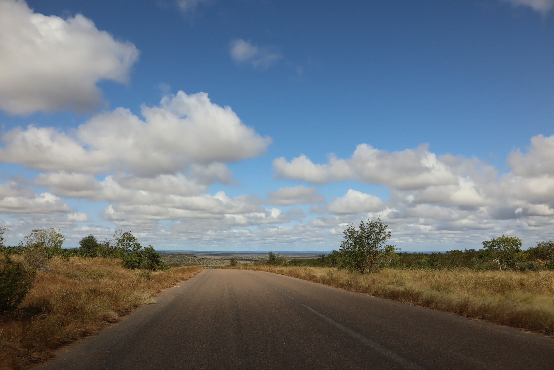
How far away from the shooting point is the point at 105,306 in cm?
872

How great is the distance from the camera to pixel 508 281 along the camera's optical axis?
46.6ft

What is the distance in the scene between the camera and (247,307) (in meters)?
10.4

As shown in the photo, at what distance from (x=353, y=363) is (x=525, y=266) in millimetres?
33686

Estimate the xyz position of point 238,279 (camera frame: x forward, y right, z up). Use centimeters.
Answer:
(2395, -311, -755)

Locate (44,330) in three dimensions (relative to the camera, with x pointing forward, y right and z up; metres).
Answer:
(5.99, -4.65, -2.91)

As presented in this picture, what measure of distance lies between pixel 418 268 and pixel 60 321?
4237cm

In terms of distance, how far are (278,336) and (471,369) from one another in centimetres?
353

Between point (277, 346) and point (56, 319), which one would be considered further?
point (56, 319)

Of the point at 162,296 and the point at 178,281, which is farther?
the point at 178,281

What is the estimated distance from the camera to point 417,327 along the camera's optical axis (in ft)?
23.9

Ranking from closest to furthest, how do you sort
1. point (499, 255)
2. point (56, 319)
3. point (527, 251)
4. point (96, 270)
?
point (56, 319), point (96, 270), point (499, 255), point (527, 251)

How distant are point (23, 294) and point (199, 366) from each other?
5095 millimetres

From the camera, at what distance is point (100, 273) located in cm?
1862

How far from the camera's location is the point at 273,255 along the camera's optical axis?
213 feet

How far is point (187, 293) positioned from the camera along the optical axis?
574 inches

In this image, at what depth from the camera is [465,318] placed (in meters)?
8.58

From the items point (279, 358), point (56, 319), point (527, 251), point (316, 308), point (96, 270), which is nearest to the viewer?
point (279, 358)

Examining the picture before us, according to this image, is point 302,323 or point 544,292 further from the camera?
point 544,292

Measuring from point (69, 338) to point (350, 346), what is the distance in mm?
5772

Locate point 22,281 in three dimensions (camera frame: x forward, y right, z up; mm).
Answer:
(9055, -7717, -2925)

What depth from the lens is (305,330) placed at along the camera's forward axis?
695 cm

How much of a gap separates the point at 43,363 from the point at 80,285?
9.30m
